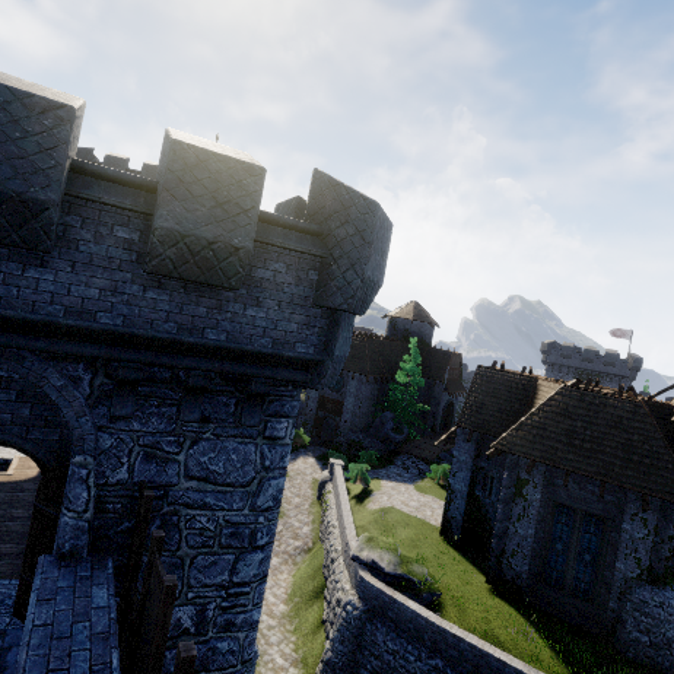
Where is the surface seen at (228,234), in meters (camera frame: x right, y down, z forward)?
(-1.53, -1.45, 6.33)

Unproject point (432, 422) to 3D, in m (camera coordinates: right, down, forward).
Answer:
(9.86, 8.81, 50.99)

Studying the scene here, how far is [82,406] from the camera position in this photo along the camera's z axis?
6.53 m

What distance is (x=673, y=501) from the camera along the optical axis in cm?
1812

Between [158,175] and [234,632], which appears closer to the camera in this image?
[158,175]

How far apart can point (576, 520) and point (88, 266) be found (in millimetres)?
20691

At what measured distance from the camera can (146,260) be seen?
19.9 feet

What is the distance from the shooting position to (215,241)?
627 centimetres

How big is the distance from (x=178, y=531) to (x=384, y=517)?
21.2 m

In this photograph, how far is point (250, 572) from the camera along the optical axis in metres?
8.19

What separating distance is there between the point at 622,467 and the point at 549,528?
388 cm

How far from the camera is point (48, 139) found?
5157 mm

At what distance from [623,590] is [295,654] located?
1353 cm

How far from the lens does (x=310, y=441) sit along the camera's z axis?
144ft

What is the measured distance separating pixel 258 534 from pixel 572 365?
6825cm

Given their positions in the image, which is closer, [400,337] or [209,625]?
[209,625]

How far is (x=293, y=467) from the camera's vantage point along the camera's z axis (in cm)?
3888

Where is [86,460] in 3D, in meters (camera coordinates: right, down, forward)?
(-3.65, 1.77, 6.66)

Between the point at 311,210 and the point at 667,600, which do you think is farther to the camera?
the point at 667,600

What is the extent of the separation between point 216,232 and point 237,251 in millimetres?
394

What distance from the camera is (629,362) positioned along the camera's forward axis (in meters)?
64.2

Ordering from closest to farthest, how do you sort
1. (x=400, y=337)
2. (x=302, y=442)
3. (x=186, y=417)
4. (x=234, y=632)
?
(x=186, y=417), (x=234, y=632), (x=302, y=442), (x=400, y=337)

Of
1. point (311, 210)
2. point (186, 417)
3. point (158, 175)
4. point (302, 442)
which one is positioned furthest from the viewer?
point (302, 442)
